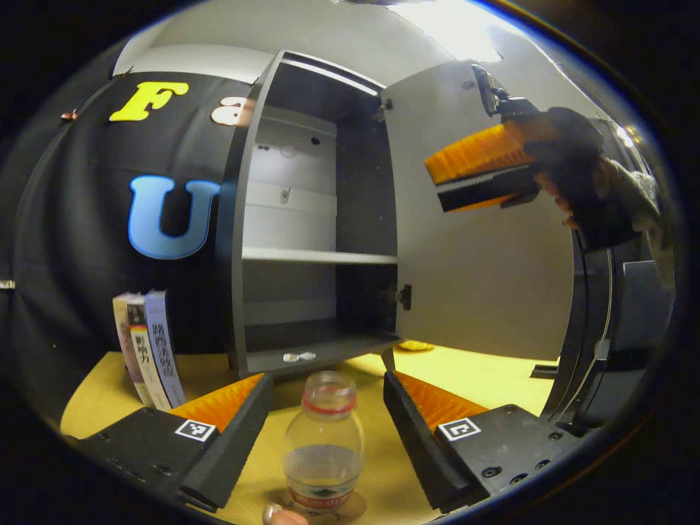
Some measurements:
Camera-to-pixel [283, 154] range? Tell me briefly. I'd say 0.640 m.
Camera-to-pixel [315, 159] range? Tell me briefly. I'd say 0.706 m.
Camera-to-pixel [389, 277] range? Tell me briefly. I'd say 0.565 m.
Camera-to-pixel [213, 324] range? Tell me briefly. I'd say 0.631 m.
